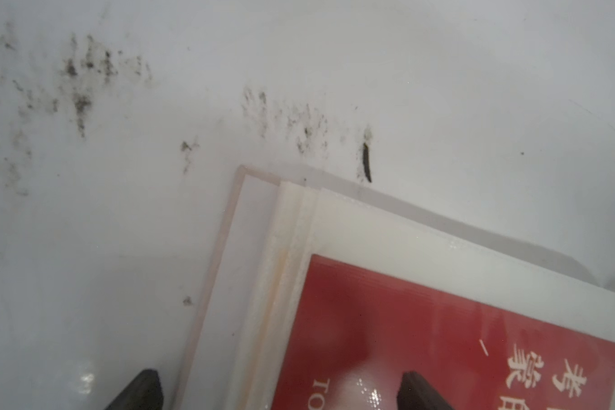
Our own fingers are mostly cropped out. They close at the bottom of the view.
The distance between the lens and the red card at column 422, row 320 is 11.5 centimeters.
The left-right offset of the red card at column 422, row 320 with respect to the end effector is 5.0 centimeters right.
